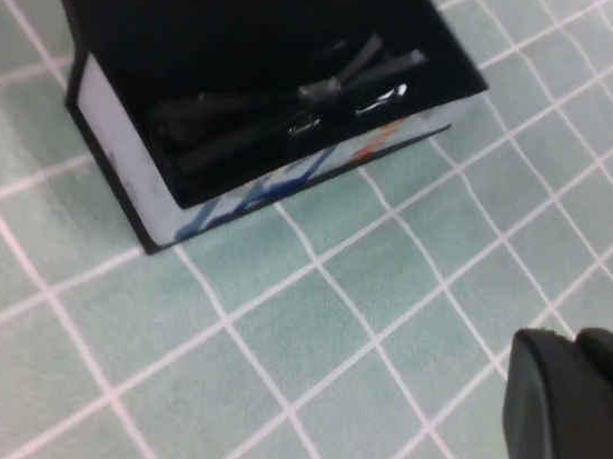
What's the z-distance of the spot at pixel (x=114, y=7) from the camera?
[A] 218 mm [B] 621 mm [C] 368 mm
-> [A]
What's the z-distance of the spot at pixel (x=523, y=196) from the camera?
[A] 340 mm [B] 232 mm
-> [A]
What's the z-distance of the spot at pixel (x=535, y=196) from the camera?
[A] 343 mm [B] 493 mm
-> [A]
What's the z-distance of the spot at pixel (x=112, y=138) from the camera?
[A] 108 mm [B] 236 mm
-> [B]
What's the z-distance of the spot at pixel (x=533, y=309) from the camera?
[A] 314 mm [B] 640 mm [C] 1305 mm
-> [A]
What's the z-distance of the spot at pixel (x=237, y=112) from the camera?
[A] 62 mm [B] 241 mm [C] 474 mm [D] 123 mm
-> [B]
